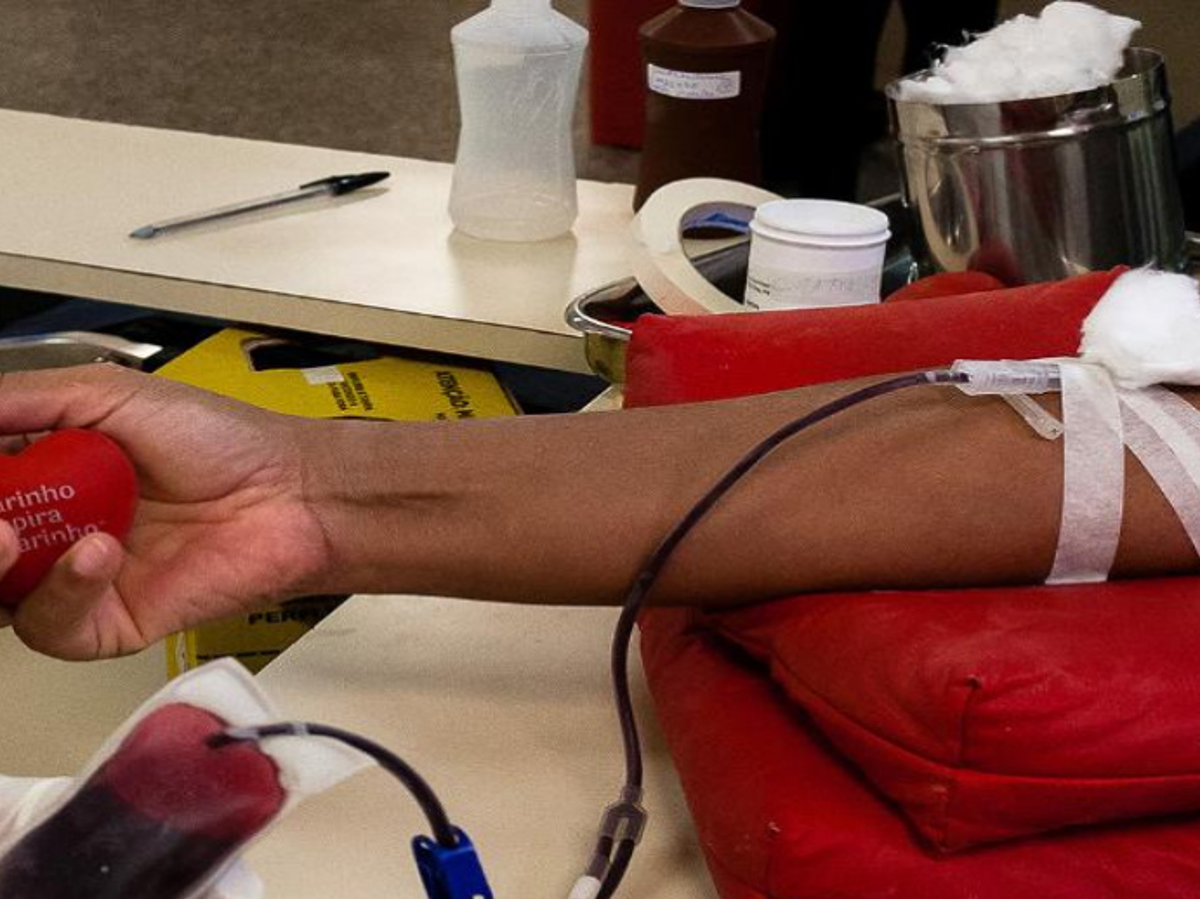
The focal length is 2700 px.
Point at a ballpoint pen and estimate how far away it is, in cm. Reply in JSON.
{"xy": [268, 202], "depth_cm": 133.1}
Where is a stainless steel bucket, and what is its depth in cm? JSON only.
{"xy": [1044, 179], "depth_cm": 108.9}
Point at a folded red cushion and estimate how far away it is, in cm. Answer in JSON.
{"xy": [1176, 695], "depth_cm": 78.9}
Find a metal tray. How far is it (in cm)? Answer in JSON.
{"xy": [730, 273], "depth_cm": 117.8}
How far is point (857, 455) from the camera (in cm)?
89.9
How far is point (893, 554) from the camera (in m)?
0.866
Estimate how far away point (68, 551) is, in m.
0.851
